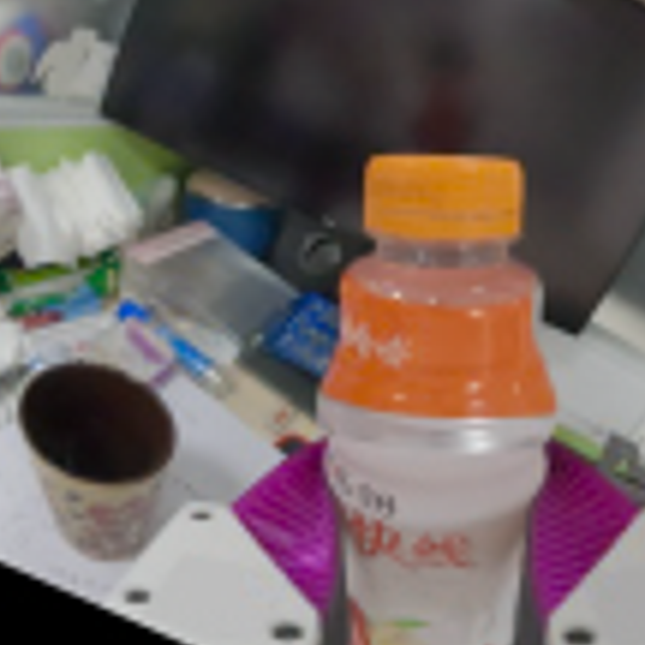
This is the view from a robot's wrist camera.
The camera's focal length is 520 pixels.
> So how far away from us is the spot at [474, 636] in this picture?
11.8cm
> At which pixel can you see a monitor, and how far away, in centimetres?
[409, 68], 40.3cm
> Distance of the spot at [289, 421] from the lens?
48.4cm
